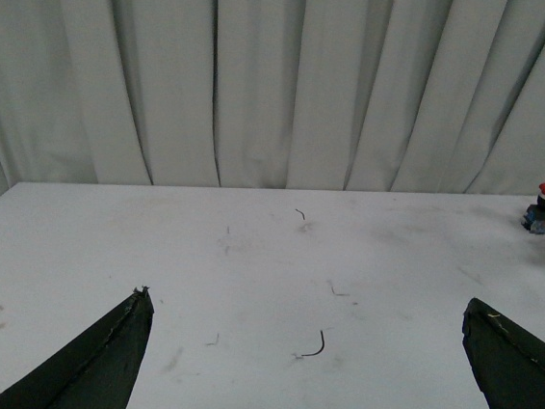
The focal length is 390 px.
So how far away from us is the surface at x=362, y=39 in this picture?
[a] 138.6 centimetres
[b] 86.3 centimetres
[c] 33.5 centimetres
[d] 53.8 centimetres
[d]
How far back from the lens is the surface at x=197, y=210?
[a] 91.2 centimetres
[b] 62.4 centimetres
[b]
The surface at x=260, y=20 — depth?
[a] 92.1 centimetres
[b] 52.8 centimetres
[b]
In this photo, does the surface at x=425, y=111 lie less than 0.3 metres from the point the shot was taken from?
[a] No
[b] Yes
[a]
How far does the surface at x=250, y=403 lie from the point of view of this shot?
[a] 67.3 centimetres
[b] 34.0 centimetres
[b]
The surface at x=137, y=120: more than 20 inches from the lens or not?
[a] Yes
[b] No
[a]
